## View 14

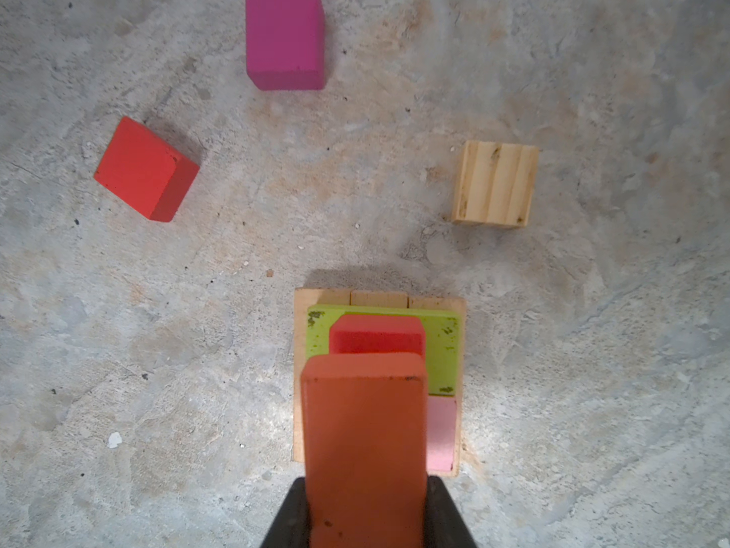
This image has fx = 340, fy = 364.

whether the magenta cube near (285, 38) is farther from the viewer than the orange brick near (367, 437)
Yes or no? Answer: Yes.
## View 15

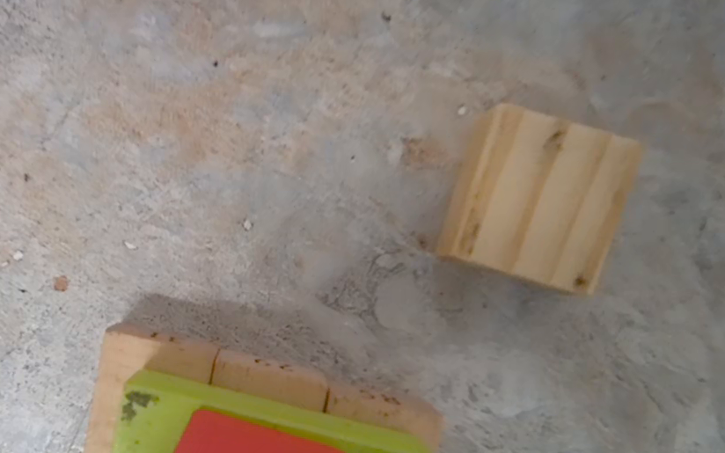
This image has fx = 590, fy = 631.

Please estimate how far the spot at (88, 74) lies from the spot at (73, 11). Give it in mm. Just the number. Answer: 14
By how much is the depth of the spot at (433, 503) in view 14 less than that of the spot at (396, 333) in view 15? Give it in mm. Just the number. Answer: 65
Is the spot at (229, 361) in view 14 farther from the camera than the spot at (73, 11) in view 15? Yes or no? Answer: Yes.
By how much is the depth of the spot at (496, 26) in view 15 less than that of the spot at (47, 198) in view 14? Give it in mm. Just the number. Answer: 25
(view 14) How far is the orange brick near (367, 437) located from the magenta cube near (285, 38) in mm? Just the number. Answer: 146
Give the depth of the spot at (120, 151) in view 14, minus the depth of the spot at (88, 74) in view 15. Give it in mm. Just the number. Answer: 20
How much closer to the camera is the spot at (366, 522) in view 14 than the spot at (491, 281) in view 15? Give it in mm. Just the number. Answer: 66
